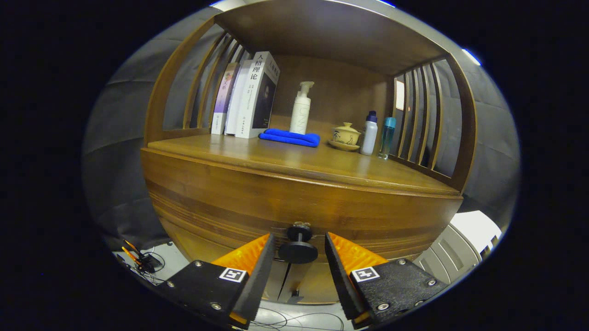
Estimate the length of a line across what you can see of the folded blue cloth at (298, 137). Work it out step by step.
True span ≈ 13.3 cm
Edges: (262, 132), (319, 141)
Span in the image = √((319 − 262)² + (141 − 132)²) = 58 px
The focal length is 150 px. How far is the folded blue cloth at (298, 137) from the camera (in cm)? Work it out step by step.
Distance = focal length × true span / span in the image = 150 × 13.3 / 58 = 34.4 cm
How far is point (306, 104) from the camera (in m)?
0.34
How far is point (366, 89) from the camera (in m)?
0.40
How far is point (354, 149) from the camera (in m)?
0.37
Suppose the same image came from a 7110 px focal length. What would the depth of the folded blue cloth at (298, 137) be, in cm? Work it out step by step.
Distance = focal length × true span / span in the image = 7110 × 13.3 / 58 = 1630.4 cm
